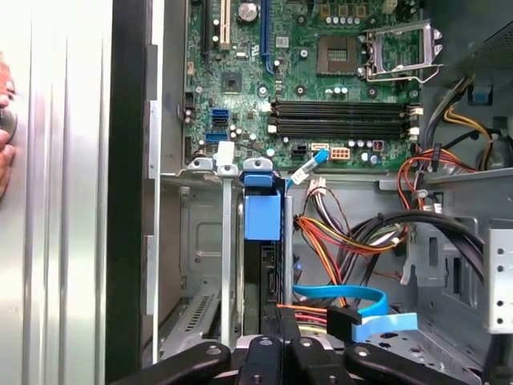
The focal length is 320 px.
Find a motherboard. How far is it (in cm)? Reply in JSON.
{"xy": [278, 86], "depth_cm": 32.6}
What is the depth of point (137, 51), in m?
0.172
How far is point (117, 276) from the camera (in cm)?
17.0
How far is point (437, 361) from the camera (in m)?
0.226
